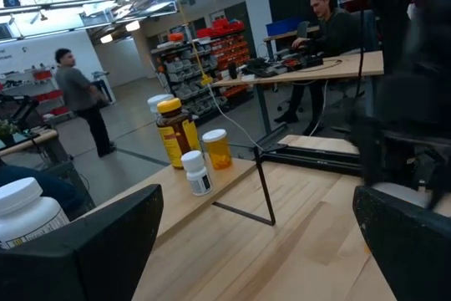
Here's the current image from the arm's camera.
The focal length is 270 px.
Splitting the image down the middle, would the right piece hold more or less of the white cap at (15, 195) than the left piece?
less
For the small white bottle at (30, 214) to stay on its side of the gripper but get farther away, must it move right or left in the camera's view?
left
